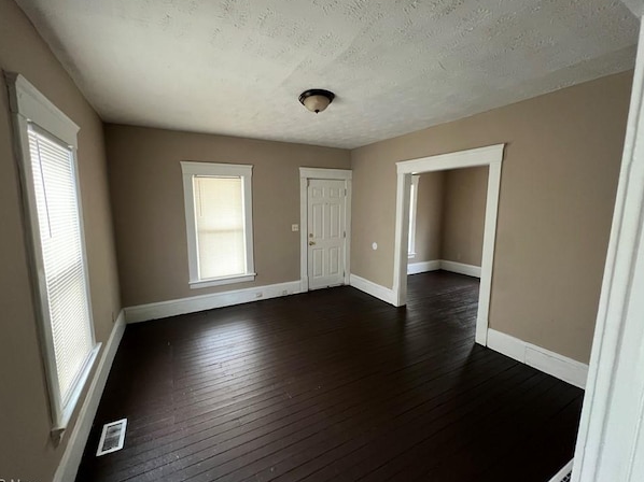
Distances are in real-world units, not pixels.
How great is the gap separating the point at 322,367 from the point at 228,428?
1.01 metres

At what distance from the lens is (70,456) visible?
5.28 ft

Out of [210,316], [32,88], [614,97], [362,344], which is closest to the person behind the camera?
[32,88]

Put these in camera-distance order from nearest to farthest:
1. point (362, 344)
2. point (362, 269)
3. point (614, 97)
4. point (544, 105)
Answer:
point (614, 97)
point (544, 105)
point (362, 344)
point (362, 269)

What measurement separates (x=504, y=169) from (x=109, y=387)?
4.17 m

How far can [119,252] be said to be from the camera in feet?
11.7

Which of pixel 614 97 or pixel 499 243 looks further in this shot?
pixel 499 243

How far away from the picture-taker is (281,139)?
427 cm

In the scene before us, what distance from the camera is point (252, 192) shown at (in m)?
4.29

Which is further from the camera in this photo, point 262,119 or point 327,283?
point 327,283

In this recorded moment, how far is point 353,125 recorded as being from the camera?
11.5 feet

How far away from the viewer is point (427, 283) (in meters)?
5.69

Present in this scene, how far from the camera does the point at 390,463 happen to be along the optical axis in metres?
1.79

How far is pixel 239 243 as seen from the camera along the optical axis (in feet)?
14.3

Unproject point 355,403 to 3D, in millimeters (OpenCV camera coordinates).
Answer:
(269, 1310, 2299)

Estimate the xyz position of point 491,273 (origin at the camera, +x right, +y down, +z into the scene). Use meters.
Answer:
(1.79, 0.35, 3.06)

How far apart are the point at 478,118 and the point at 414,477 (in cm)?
323

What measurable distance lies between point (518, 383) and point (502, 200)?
1.71 meters

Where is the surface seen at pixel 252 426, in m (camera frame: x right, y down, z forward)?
(-0.50, 1.35, 2.06)

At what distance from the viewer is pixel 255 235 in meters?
4.42

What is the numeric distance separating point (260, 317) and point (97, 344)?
1.88m

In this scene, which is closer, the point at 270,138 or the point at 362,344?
the point at 362,344

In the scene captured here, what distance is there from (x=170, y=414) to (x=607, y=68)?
13.4ft
